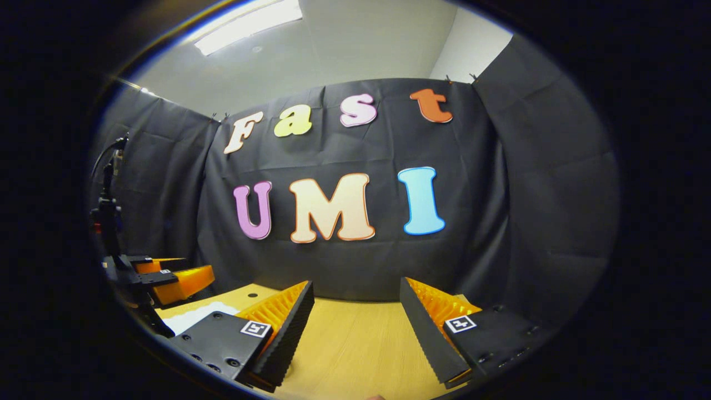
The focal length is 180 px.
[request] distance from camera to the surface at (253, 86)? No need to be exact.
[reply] roughly 160 centimeters
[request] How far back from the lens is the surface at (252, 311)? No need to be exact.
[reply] roughly 8 centimeters
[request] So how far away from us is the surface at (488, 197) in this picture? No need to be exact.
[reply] roughly 68 centimeters
